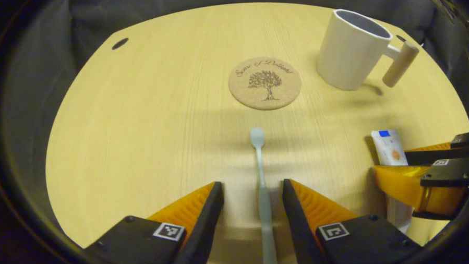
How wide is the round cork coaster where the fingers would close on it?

around 9.4 centimeters

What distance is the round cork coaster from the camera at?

around 21.0 centimeters

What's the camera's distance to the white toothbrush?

around 16.7 centimeters

